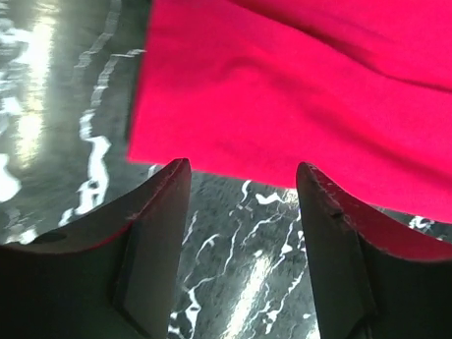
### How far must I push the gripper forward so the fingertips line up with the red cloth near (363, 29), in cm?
9.5 centimeters

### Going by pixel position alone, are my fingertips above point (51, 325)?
yes

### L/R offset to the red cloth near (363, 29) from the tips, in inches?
right 2.6 inches

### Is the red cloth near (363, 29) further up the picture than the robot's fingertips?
yes

